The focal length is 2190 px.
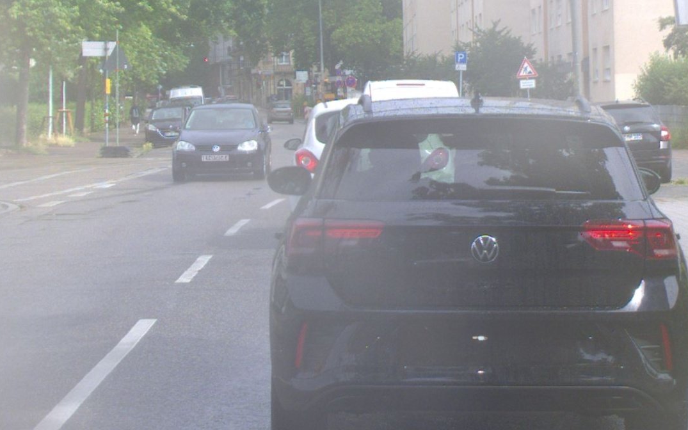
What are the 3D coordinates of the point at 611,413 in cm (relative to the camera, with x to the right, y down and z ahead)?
(106, 78, 869)

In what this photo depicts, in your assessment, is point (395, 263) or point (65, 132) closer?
point (395, 263)

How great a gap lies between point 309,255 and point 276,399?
58 cm

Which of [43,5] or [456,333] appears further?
[43,5]

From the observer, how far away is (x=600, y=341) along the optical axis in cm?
832

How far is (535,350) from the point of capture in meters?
8.73

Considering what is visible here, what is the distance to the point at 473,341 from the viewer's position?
8750 millimetres

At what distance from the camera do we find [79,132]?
77.4 m

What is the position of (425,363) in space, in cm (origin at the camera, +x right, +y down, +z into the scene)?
(32, 58, 870)

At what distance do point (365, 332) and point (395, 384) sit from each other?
0.78ft

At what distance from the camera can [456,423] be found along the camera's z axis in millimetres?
8739

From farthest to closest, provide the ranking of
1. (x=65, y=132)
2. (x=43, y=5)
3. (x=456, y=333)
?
(x=65, y=132) > (x=43, y=5) > (x=456, y=333)

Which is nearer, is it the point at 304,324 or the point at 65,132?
the point at 304,324

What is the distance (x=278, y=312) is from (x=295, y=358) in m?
0.19

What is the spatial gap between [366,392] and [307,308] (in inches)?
16.1

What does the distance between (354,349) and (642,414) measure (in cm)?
118

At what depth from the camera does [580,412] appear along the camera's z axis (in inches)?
343

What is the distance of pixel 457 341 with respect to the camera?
8.74m

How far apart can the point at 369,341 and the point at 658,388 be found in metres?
1.16

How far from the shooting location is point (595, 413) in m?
8.64

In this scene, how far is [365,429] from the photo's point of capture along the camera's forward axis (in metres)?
8.73

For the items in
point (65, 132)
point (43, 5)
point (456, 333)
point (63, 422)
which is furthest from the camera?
point (65, 132)

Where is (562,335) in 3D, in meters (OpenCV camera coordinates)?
(0.86, 0.47, 8.67)
